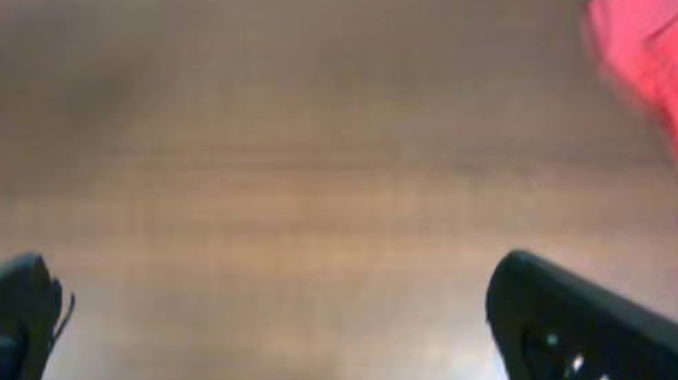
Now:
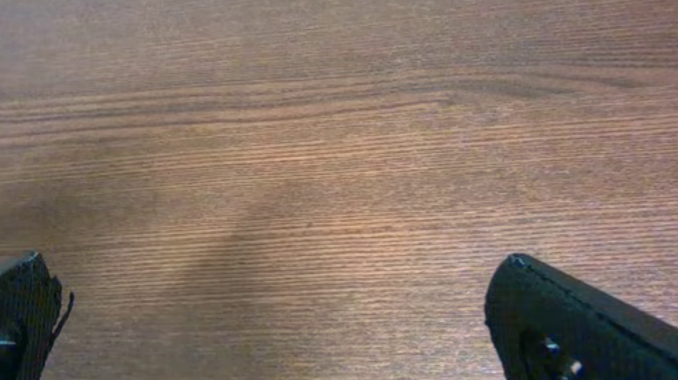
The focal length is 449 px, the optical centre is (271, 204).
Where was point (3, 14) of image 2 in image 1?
[155, 92]
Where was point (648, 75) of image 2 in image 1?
[552, 188]
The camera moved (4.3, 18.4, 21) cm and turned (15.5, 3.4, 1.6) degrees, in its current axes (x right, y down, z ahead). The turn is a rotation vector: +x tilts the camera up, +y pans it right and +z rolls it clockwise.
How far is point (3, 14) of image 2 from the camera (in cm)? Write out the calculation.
In image 1: (155, 92)
Lens distortion: small
Without the rotation = (155, 92) rotated by (-15.5, -3.4, -1.6) degrees = (128, 218)
Shift in y = 218 − 14 = 204 px
Pixels from centre = 218 − 204 = 14 px
Depth = (focal length × move down − pixels from centre × move ahead) ÷ shift = (449 × 18.4 − 14 × 21) ÷ 204 = (8261.6 − 294) ÷ 204 = 7967.6 ÷ 204 = 39.1 cm
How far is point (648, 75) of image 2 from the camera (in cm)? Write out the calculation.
In image 1: (552, 188)
Lens distortion: small
Without the rotation = (552, 188) rotated by (-15.5, -3.4, -1.6) degrees = (524, 302)
Shift in y = 302 − 75 = 227 px
Pixels from centre = 302 − 204 = 98 px
Depth = (focal length × move down − pixels from centre × move ahead) ÷ shift = (449 × 18.4 − 98 × 21) ÷ 227 = (8261.6 − 2058) ÷ 227 = 6203.6 ÷ 227 = 27.3 cm
